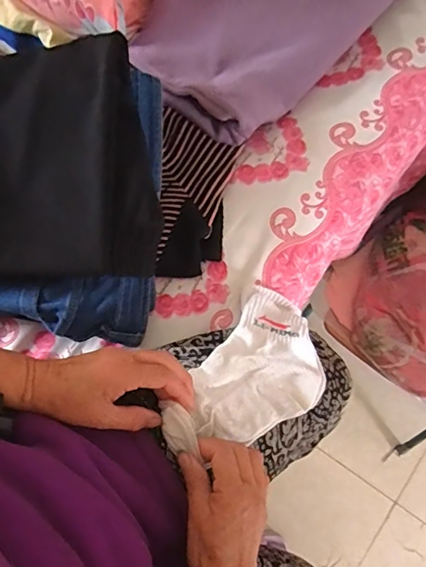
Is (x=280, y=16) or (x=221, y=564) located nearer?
(x=221, y=564)

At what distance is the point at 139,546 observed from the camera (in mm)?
318

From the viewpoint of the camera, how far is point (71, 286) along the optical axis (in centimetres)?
49.0

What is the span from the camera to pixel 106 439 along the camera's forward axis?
37.3 centimetres

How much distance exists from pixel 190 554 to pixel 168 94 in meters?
0.510

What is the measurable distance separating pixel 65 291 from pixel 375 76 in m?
0.512

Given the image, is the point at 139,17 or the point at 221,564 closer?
the point at 221,564

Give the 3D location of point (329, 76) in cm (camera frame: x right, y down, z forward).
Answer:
(15.5, -27.6, 70.2)

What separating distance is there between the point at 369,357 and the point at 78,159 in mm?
569

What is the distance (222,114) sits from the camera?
58.9 centimetres

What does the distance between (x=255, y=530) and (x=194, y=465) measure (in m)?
0.073

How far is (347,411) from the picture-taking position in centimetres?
121.2

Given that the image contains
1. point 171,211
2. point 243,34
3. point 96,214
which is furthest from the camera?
point 243,34

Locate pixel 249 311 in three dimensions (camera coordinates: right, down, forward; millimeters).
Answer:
(39, 37, 532)

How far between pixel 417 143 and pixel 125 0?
429mm

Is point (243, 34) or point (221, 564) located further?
point (243, 34)

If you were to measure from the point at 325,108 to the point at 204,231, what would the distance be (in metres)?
0.253

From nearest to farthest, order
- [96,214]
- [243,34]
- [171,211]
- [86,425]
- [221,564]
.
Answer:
1. [221,564]
2. [86,425]
3. [96,214]
4. [171,211]
5. [243,34]

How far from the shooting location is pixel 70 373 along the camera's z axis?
0.365 m

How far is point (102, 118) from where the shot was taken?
510 mm

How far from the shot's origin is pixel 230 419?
17.07 inches

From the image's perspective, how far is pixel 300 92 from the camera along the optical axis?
650 millimetres

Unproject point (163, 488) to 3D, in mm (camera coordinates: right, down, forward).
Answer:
(-46, 188, 392)
